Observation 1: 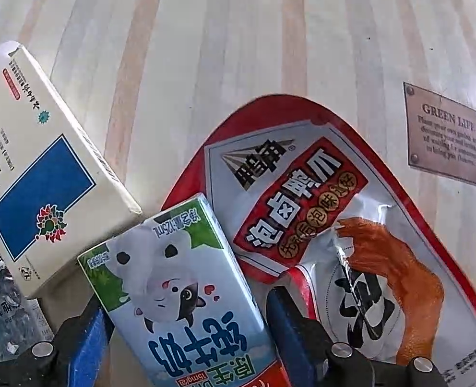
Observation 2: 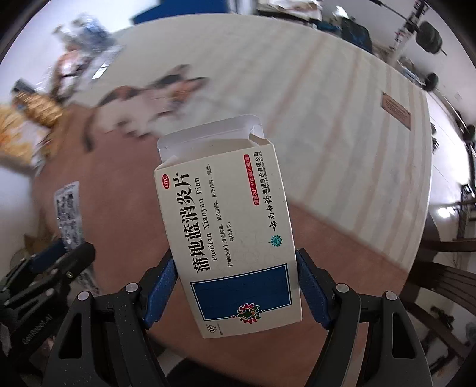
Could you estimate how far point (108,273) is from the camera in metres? 0.231 m
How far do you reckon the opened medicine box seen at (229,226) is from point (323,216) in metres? 0.148 m
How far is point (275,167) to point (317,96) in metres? 0.213 m
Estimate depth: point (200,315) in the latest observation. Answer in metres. 0.102 m
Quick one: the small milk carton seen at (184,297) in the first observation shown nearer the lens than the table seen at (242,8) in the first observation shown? Yes
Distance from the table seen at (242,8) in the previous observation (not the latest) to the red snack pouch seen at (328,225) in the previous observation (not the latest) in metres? 0.109 m
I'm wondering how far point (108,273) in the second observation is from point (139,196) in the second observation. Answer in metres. 0.143 m
